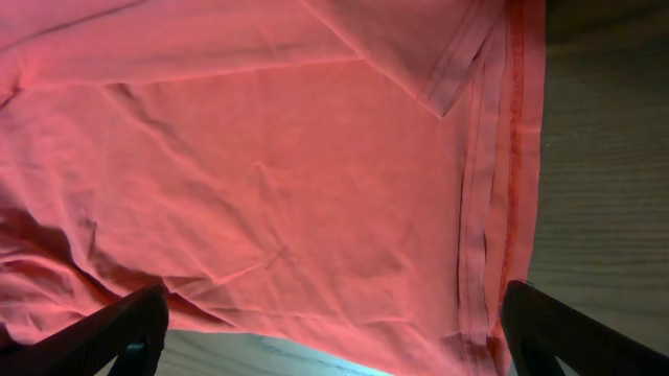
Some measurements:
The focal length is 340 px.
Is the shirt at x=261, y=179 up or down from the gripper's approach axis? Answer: down
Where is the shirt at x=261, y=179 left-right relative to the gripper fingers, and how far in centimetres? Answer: 5.8 cm to the left
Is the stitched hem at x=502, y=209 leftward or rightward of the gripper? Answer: right
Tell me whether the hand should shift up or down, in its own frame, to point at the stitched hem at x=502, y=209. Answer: down
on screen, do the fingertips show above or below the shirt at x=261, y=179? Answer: below
